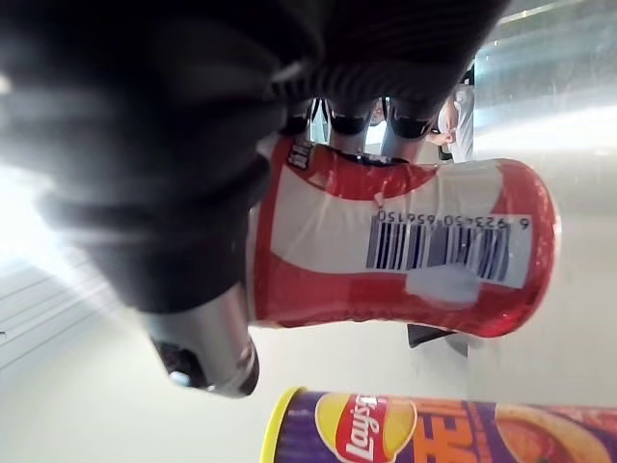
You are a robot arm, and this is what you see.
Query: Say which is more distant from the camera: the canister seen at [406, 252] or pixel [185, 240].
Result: the canister seen at [406, 252]
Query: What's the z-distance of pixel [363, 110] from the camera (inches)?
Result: 4.5 inches
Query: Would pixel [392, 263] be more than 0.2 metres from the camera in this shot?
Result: no
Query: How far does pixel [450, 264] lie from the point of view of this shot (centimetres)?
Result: 9.0 centimetres
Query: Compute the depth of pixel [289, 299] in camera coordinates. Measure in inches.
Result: 3.6 inches
